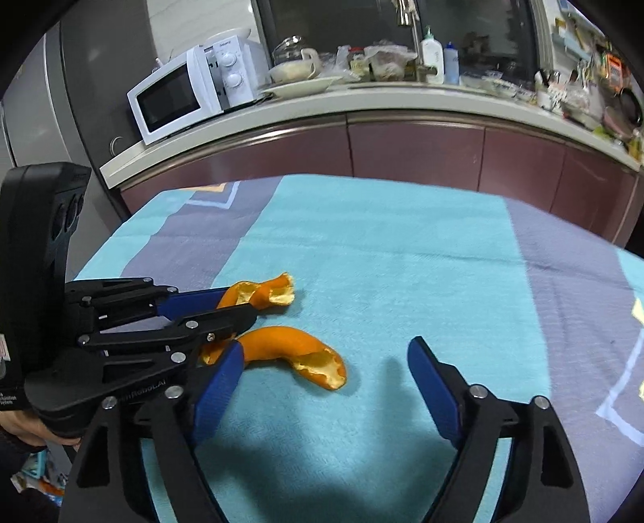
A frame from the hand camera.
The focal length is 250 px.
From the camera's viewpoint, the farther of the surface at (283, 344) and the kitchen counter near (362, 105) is the kitchen counter near (362, 105).
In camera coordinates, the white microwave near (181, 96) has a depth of 50.8 centimeters.
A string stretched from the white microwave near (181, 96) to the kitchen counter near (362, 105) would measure 55.9 centimeters.
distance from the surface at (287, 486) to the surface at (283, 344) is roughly 7.8 centimeters
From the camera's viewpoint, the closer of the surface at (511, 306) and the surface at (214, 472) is the surface at (214, 472).
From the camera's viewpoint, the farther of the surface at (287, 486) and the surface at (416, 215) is the surface at (416, 215).
